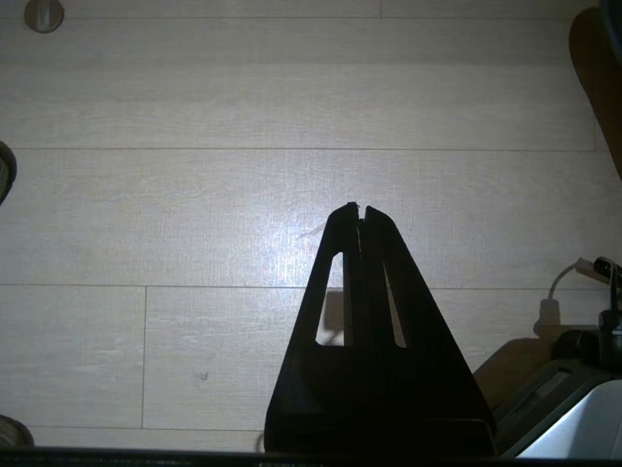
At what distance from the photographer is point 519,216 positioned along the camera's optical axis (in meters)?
0.598

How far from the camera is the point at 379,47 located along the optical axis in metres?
0.624

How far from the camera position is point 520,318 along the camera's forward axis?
58.7 cm

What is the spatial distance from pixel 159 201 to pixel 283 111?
21.6 centimetres

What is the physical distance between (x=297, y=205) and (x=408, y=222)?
0.515 feet

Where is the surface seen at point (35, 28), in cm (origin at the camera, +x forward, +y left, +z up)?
(63.8, 39.7, 29.5)

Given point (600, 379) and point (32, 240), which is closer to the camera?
point (600, 379)

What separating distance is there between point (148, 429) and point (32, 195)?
0.364 meters

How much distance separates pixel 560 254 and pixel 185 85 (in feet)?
1.914

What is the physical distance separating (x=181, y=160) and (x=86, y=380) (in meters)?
0.327

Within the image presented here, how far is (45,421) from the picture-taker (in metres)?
0.588

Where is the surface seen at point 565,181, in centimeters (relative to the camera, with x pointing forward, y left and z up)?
(60.1, -36.2, 7.4)

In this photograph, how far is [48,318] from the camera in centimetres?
59.9

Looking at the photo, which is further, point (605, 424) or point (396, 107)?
point (396, 107)

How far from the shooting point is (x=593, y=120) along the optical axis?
0.608 meters

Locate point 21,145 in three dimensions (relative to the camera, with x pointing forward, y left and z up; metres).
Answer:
(0.622, 0.410, 0.124)

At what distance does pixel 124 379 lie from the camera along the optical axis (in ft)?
1.933

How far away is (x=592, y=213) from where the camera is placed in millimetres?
597

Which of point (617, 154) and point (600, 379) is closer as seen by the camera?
point (600, 379)

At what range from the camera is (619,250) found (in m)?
0.592

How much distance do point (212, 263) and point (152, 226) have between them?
3.93 inches
